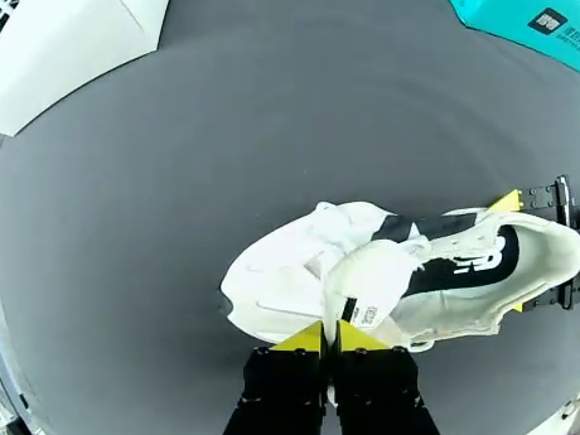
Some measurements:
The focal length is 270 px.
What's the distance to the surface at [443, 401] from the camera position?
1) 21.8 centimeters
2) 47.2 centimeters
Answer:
1)
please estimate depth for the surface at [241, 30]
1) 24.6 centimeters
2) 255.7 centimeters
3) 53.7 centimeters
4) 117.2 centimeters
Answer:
1)
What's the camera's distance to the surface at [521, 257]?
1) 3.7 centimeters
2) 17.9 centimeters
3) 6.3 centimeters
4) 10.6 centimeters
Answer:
2)
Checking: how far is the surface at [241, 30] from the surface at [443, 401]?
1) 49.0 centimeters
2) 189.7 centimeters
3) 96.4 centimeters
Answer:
1)
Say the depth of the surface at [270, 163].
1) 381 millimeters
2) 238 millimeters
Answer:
2)
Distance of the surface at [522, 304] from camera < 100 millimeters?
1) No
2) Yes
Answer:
1)
